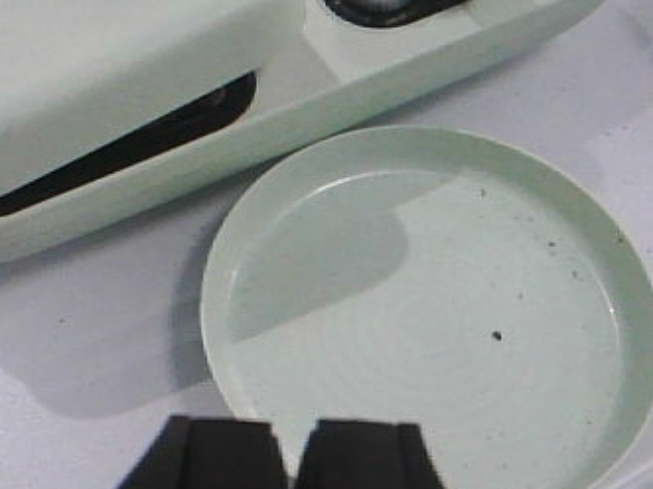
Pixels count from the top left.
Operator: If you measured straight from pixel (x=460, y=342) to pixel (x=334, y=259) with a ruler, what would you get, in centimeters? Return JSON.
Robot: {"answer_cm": 6.4}
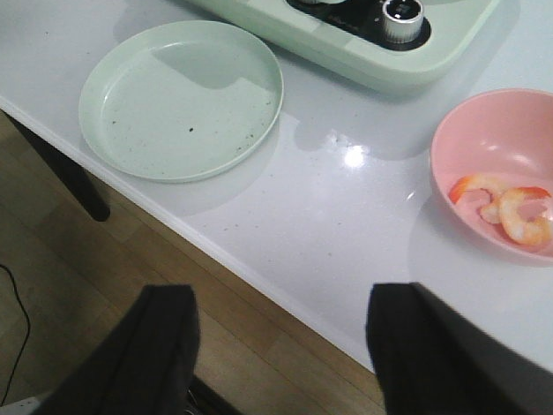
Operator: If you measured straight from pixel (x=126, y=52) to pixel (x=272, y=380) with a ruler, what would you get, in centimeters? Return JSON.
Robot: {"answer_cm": 82.3}
